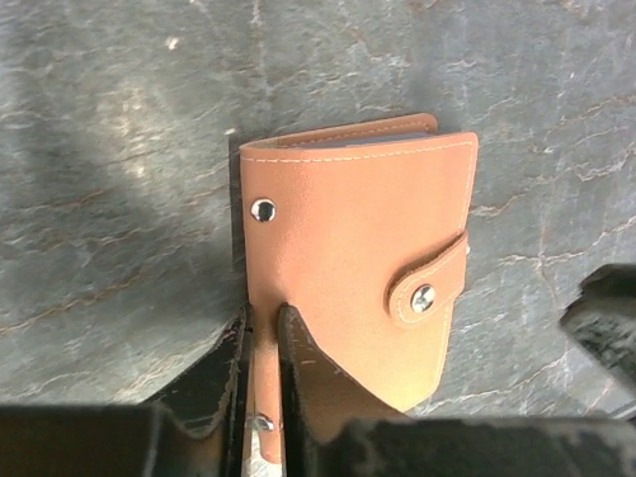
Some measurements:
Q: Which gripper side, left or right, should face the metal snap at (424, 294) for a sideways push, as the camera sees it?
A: right
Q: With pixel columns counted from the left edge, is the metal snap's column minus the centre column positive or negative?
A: positive
